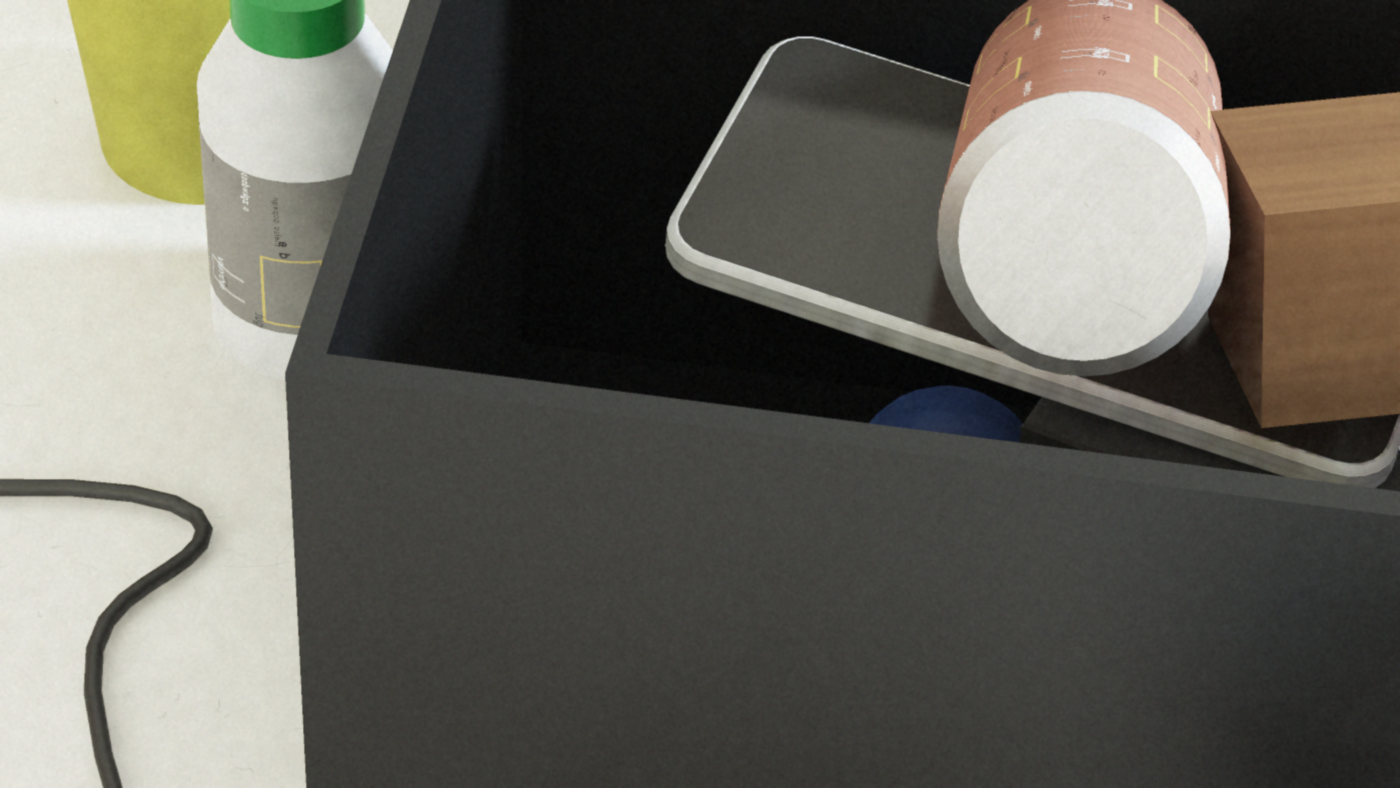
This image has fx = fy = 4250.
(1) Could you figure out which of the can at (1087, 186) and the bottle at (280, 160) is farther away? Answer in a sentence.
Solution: Ranking the can at (1087, 186) and the bottle at (280, 160) by depth, the farther comes out as the bottle.
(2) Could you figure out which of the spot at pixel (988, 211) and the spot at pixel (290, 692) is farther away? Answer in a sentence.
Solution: Ranking the spot at pixel (988, 211) and the spot at pixel (290, 692) by depth, the farther comes out as the spot at pixel (290, 692).
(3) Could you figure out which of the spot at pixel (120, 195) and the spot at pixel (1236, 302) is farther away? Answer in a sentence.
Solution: Ranking the spot at pixel (120, 195) and the spot at pixel (1236, 302) by depth, the farther comes out as the spot at pixel (120, 195).
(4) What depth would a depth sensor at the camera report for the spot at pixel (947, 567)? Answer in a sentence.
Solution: From the viewpoint of this photo, the spot at pixel (947, 567) is 75.0 centimetres away.
